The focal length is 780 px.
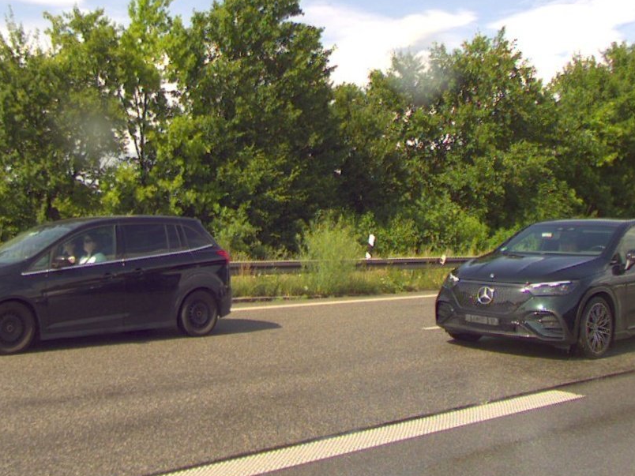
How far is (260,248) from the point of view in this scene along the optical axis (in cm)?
2109

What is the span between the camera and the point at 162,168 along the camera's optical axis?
20.8 m

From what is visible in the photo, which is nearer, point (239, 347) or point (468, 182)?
point (239, 347)

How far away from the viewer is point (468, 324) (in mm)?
10279

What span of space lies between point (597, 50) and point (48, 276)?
34972 mm

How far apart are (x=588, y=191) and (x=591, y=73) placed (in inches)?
204

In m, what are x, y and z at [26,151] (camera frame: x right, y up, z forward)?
(-8.09, 2.34, 20.84)

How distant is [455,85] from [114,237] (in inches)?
977

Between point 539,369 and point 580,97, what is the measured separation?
102ft

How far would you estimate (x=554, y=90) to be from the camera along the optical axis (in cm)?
3504

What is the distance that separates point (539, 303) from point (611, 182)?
29423mm

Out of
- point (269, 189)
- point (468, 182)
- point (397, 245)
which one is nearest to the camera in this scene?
point (269, 189)

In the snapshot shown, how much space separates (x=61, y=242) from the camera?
30.2ft

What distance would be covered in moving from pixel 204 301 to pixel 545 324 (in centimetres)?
421

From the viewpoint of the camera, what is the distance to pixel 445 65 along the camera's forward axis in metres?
33.6

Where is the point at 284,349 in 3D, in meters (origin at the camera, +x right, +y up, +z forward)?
(-0.42, -1.30, 9.63)

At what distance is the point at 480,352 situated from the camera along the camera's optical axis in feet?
32.3

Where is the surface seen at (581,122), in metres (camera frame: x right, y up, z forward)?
(11.37, 4.88, 37.06)

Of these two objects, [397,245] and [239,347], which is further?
[397,245]

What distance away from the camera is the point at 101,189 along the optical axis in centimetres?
1973

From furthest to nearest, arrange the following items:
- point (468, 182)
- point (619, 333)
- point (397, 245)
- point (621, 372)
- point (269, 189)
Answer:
point (468, 182), point (397, 245), point (269, 189), point (619, 333), point (621, 372)

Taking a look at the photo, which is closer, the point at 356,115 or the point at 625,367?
the point at 625,367

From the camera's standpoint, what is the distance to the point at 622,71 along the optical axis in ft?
127
